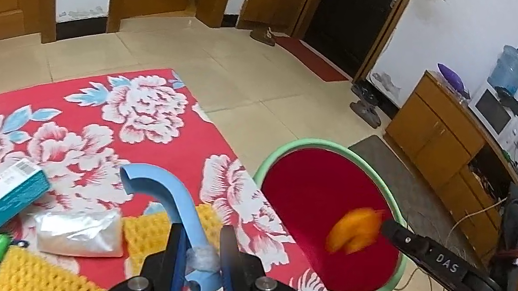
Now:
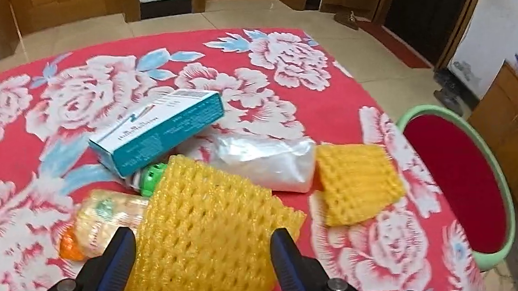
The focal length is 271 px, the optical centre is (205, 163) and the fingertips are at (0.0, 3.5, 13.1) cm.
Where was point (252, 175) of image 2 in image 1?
[63, 248]
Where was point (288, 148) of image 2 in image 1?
[95, 222]
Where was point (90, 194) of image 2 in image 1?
out of view
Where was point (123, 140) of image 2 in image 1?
out of view
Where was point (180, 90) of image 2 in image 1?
[23, 160]
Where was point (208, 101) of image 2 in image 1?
[33, 178]
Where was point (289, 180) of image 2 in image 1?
[97, 249]
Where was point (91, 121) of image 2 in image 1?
out of view
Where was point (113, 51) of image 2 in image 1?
out of view
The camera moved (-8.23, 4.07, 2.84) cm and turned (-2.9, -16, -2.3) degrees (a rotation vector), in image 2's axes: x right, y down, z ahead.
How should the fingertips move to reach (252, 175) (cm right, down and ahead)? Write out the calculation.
Same point in image 1: (63, 248)
Lens distortion: too large to triangulate
Estimated depth ≈ 16.6 cm
Right of the camera = (x − centre x) × depth / focal length = (252 − 205) × 16.6 / 271 = 2.9 cm
Down from the camera = (y − centre y) × depth / focal length = (175 − 163) × 16.6 / 271 = 0.7 cm
From the fingertips = (right, down, depth) − fingertips = (2.9, 0.7, 16.6) − (0.0, 3.5, 13.1) = (2.9, -2.8, 3.5) cm
Is that point where the fingertips would close? no
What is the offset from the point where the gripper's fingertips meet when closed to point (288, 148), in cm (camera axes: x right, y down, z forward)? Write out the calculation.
Same point in image 1: (95, 222)
Lens distortion: too large to triangulate
Estimated depth ≈ 16.9 cm
Right of the camera = (x − centre x) × depth / focal length = (288 − 205) × 16.9 / 271 = 5.2 cm
Down from the camera = (y − centre y) × depth / focal length = (148 − 163) × 16.9 / 271 = -0.9 cm
From the fingertips = (right, down, depth) − fingertips = (5.2, -0.9, 16.9) − (0.0, 3.5, 13.1) = (5.2, -4.4, 3.8) cm
Is that point where the fingertips would close? no
